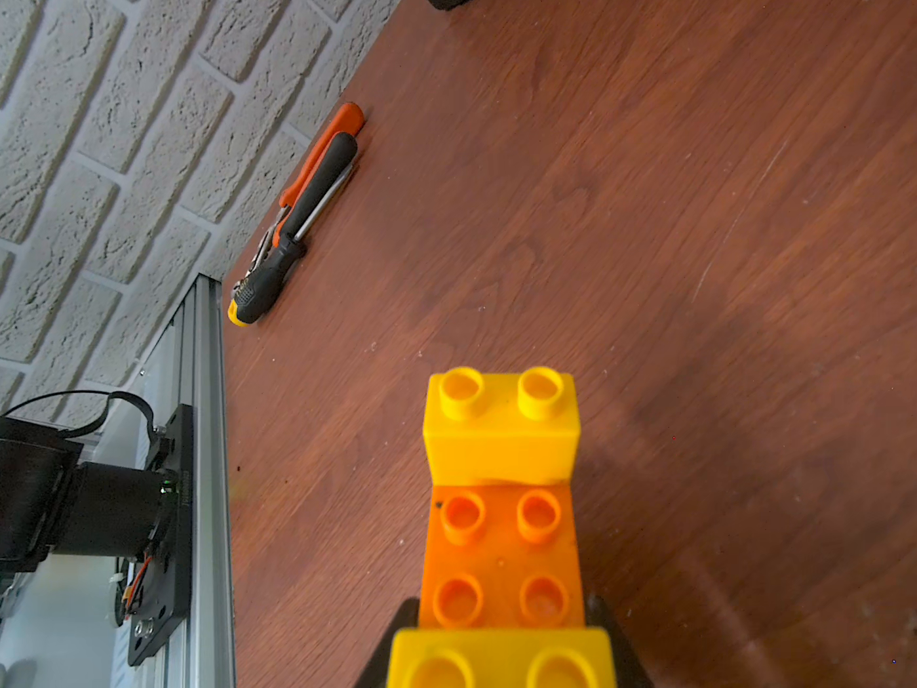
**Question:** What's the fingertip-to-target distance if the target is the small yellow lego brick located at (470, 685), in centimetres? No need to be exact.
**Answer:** About 4 centimetres straight-line.

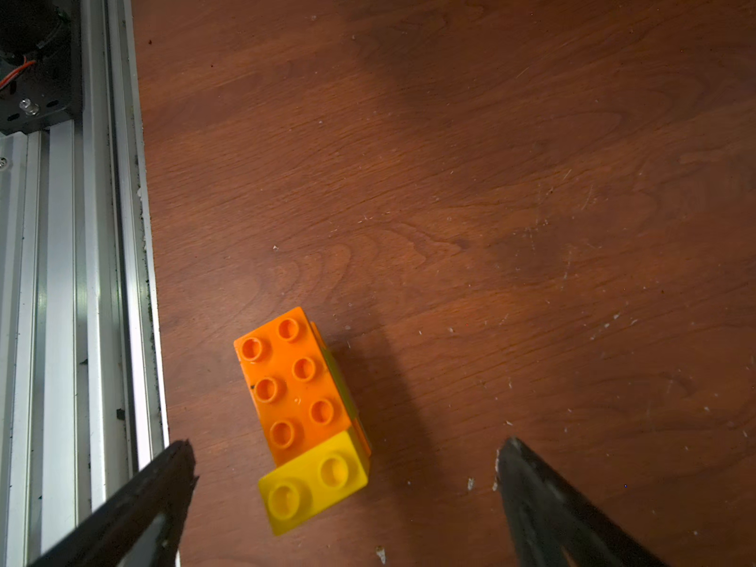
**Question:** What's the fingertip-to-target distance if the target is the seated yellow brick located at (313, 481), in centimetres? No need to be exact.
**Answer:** About 2 centimetres straight-line.

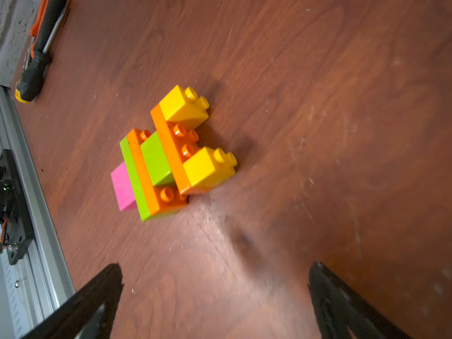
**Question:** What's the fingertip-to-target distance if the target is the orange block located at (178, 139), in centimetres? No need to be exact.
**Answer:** About 8 centimetres straight-line.

